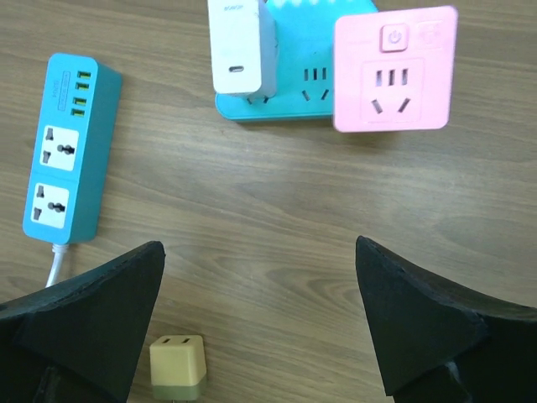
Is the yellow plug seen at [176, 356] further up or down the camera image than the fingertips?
Down

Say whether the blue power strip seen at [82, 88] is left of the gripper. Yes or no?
Yes

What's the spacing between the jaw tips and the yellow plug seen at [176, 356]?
17.1 centimeters

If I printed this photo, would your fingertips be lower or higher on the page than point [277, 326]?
Higher

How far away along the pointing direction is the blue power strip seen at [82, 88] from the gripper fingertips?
16.8 centimeters

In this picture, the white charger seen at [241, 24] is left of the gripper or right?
Left

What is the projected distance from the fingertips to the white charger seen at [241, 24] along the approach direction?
11.3 centimeters

